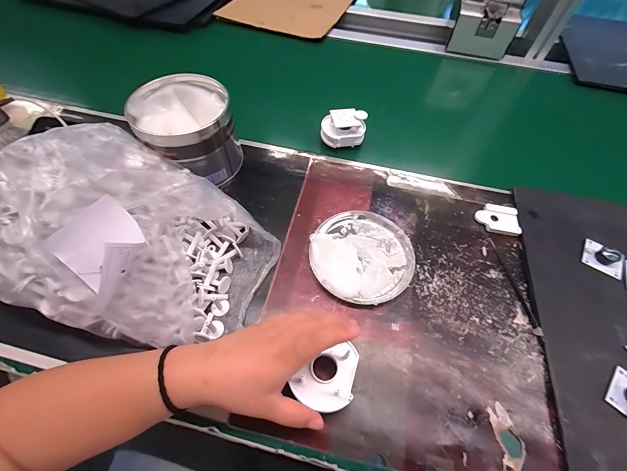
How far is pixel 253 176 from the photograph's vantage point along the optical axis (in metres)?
0.46

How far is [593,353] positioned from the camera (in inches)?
12.59

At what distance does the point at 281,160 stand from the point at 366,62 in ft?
1.51

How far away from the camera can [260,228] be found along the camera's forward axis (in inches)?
14.06

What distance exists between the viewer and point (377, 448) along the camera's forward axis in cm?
27.8

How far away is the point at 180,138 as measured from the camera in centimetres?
35.8

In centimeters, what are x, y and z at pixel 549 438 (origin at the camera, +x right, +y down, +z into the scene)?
(22.3, 19.3, 28.4)

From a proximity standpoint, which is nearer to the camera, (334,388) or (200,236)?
(334,388)

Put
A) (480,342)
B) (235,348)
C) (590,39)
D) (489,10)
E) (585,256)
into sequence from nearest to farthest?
(235,348)
(480,342)
(585,256)
(489,10)
(590,39)

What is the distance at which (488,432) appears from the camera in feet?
0.94

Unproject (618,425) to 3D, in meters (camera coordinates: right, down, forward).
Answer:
(0.293, 0.182, 0.288)

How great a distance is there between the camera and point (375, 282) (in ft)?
1.20

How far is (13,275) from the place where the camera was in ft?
0.94

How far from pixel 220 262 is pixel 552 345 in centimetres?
38.2

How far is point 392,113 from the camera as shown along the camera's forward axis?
0.84m

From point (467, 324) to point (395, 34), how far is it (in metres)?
0.72

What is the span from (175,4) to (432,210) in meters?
0.79

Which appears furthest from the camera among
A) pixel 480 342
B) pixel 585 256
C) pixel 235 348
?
pixel 585 256

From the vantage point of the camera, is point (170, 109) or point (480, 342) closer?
point (480, 342)

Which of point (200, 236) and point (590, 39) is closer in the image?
point (200, 236)

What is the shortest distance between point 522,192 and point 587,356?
0.23m

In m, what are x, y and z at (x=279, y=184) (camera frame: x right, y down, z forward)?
(-0.050, -0.076, 0.449)

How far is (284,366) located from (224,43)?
31.79 inches
